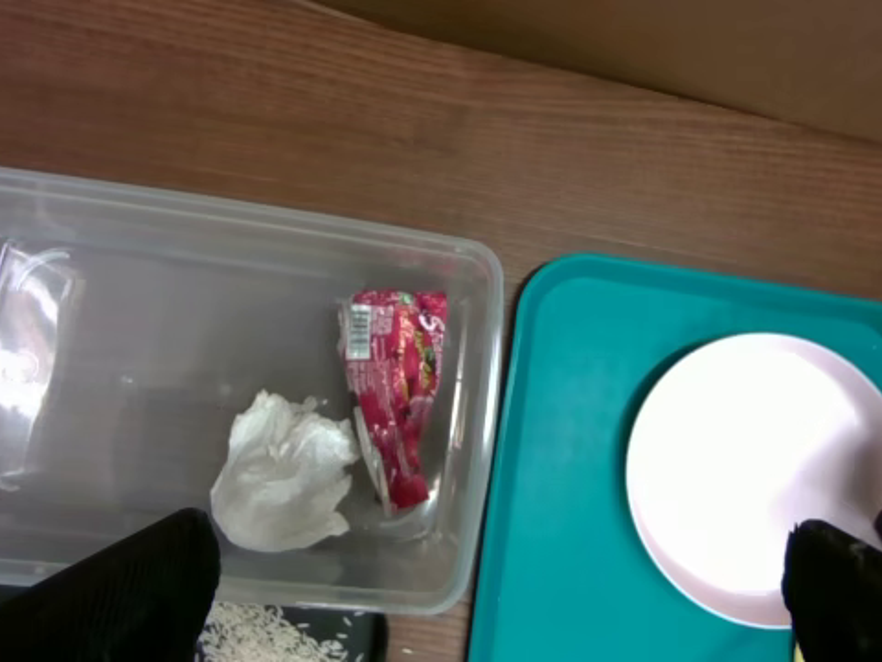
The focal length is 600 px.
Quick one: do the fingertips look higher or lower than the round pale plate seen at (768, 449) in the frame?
The fingertips are lower in the frame.
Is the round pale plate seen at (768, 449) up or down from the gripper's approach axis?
In the gripper frame, pointing straight at the round pale plate seen at (768, 449) requires the gripper to move down.
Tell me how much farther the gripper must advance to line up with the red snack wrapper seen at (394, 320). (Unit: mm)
266 millimeters ahead.
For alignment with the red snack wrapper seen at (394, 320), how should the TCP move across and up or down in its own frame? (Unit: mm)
Move 68 millimeters to the left and 85 millimeters down.
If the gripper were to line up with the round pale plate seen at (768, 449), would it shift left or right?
Right, I think.
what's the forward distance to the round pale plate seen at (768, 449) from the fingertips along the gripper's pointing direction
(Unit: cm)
Still 27.1 centimeters.
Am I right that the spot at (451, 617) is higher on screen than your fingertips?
No.
